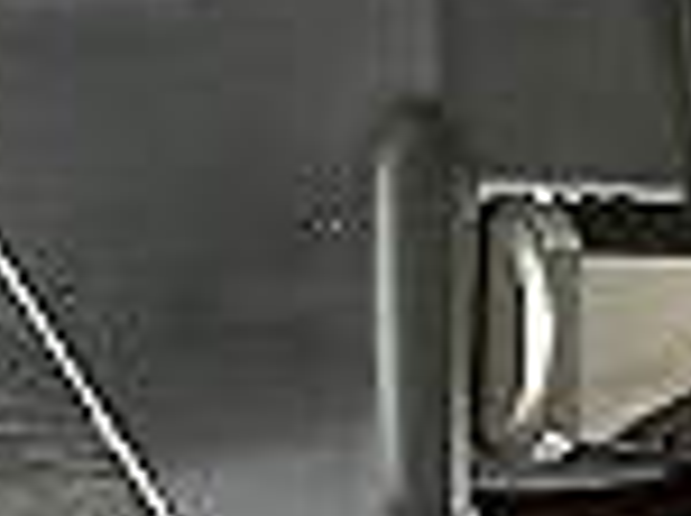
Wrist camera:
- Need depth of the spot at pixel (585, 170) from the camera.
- 47.7 cm
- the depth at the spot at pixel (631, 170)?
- 48.6 cm
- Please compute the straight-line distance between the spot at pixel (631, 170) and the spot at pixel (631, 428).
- 20.8 cm
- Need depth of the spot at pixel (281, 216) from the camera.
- 40.2 cm
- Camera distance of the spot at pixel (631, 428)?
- 32.7 cm
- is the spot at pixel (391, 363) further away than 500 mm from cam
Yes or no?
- No
